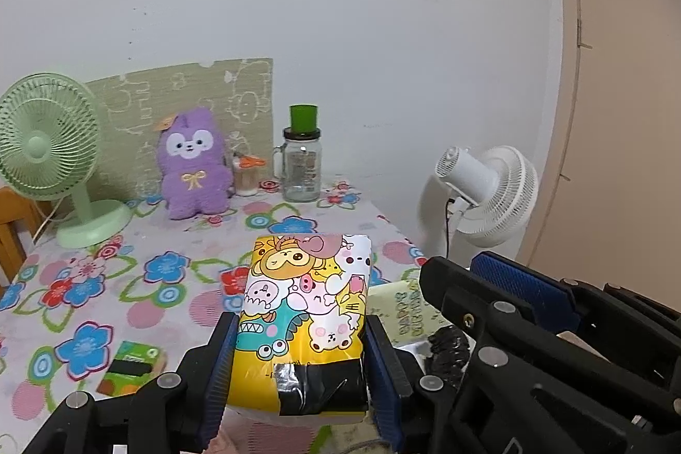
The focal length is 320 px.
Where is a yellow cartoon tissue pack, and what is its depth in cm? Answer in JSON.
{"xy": [298, 364], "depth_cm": 10.0}
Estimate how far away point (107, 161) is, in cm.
60.9
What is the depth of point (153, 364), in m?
0.28
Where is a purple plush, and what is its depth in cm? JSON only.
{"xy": [197, 181], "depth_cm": 56.2}
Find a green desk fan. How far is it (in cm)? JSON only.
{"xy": [44, 132], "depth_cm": 34.6}
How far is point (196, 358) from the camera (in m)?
0.09
